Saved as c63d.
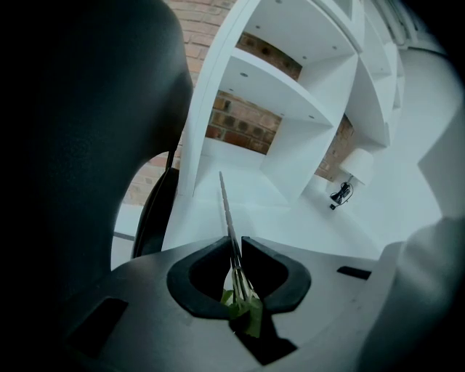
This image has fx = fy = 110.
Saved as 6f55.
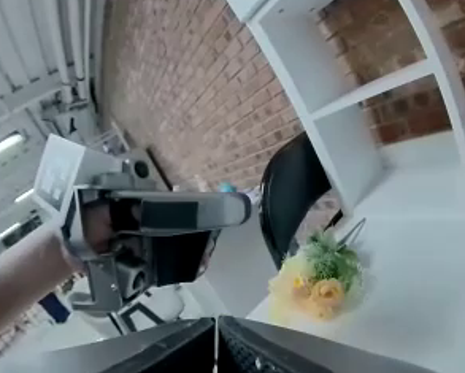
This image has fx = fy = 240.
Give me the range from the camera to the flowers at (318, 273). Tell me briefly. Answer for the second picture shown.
The flowers at (318, 273) sits 32.9 cm from the camera.
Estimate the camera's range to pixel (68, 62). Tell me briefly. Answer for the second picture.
Along the camera's viewing axis, pixel (68, 62) is 192.3 cm out.
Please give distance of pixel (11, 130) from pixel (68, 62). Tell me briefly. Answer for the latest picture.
The distance from pixel (11, 130) to pixel (68, 62) is 184.0 cm.
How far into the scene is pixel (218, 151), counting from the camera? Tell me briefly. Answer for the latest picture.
Pixel (218, 151) has a depth from the camera of 143.7 cm.
